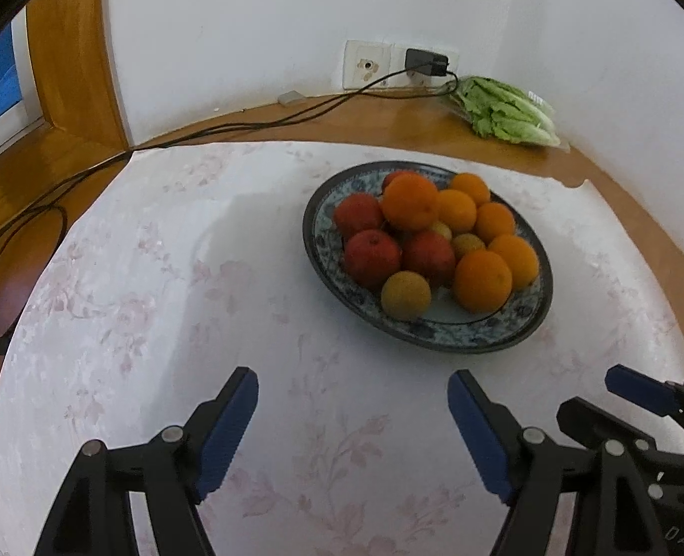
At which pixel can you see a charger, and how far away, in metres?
[426,62], 0.383 metres

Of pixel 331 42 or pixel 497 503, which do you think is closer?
pixel 497 503

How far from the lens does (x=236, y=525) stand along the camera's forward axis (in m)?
0.095

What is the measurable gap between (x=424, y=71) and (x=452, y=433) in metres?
0.511

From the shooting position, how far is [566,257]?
0.221 metres

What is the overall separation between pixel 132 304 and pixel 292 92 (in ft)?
1.252

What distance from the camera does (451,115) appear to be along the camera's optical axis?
16.43 inches

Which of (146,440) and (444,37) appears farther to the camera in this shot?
(444,37)

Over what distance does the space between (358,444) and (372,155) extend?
0.876 ft

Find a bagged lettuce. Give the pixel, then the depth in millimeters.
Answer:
(509,109), 366 millimeters

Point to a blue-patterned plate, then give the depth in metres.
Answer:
(464, 335), 0.156 metres

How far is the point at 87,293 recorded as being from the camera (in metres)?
0.159

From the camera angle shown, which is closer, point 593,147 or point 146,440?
point 146,440

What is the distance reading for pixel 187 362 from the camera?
5.59 inches

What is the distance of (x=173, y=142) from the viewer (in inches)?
11.90

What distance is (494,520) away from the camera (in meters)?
0.100

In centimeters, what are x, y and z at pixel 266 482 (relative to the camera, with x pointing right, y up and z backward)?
(-3.4, -9.0, -11.0)

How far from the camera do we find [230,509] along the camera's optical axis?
0.326 ft

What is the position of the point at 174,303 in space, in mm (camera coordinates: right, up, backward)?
(-100, -15, -163)

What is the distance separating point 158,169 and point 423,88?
48.7cm
